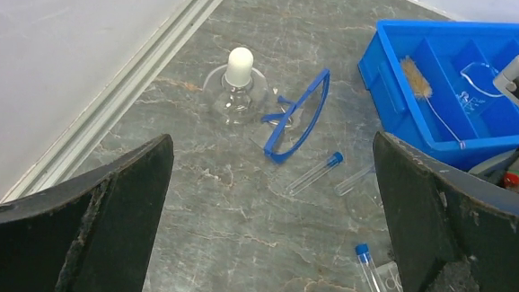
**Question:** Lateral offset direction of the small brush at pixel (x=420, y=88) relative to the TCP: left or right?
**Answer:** Right, I think.

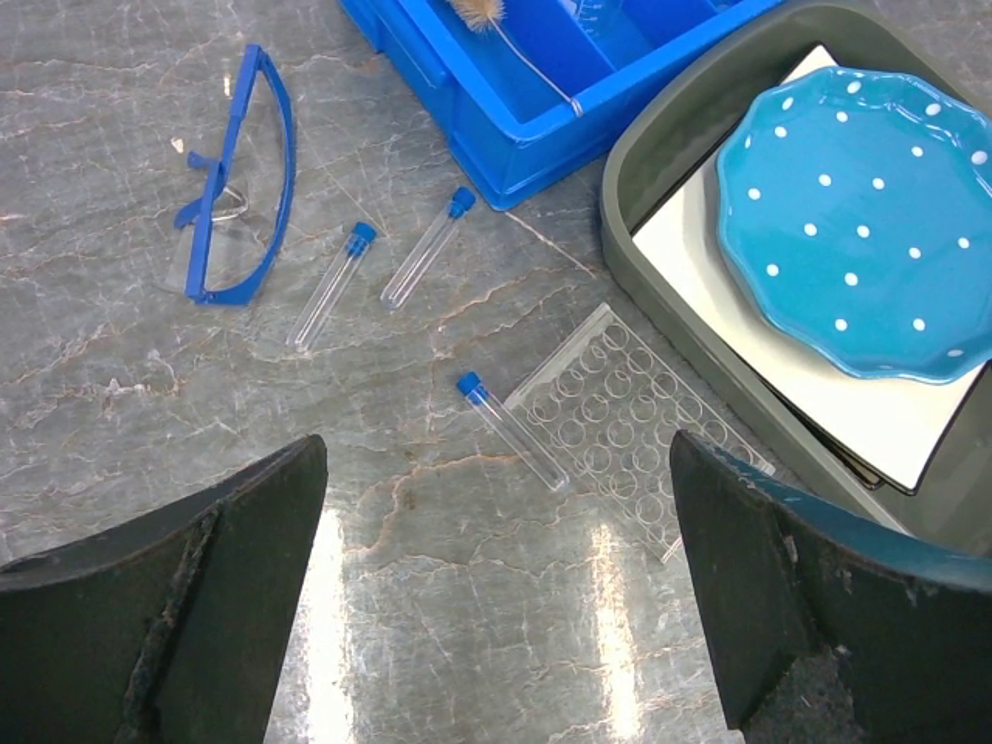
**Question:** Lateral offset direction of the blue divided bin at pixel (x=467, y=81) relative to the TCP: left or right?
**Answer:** Left, I think.

